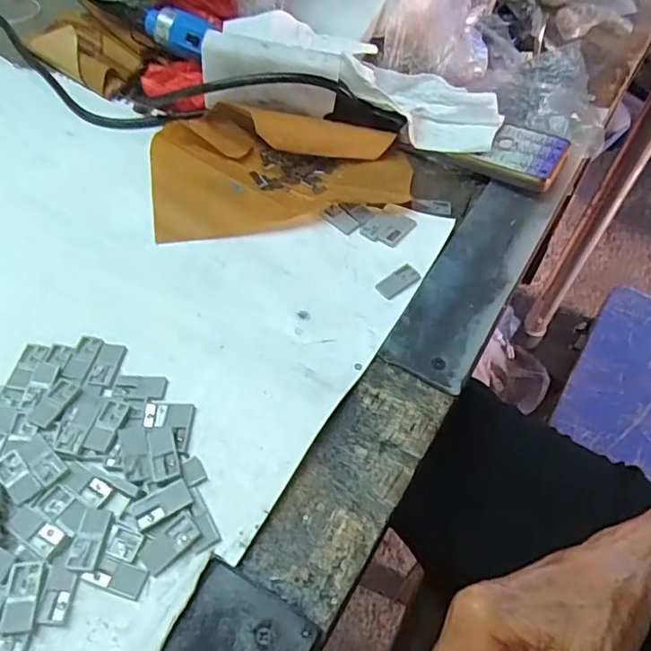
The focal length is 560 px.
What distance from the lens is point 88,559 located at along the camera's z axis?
10.10 inches

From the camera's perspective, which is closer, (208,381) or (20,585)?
(20,585)

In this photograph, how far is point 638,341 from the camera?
1.034 metres

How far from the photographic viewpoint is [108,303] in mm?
354

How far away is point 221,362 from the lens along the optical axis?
325mm

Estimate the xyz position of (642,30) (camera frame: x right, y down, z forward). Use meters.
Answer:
(0.326, -0.303, 0.581)

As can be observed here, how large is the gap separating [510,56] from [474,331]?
33.8 centimetres

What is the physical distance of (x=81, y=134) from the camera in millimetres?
472

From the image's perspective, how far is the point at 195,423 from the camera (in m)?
0.297

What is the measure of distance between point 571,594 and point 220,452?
170 millimetres

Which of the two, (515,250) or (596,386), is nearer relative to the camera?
(515,250)

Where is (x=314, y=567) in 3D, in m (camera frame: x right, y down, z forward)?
(-0.005, 0.113, 0.263)

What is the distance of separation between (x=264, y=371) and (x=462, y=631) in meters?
0.162

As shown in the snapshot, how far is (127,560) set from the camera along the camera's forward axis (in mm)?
258

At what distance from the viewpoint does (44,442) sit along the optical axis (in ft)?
0.947

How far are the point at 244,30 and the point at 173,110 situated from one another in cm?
9.0

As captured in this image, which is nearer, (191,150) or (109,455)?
(109,455)

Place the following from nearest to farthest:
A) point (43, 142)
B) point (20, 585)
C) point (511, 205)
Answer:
point (20, 585) < point (511, 205) < point (43, 142)

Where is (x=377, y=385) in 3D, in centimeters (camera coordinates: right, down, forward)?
(3.0, 3.4, 32.6)

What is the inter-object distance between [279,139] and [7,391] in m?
0.258

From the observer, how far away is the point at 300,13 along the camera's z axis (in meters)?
0.504

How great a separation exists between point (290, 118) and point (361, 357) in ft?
0.682

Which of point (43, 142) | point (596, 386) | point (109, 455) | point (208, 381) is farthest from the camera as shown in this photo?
point (596, 386)
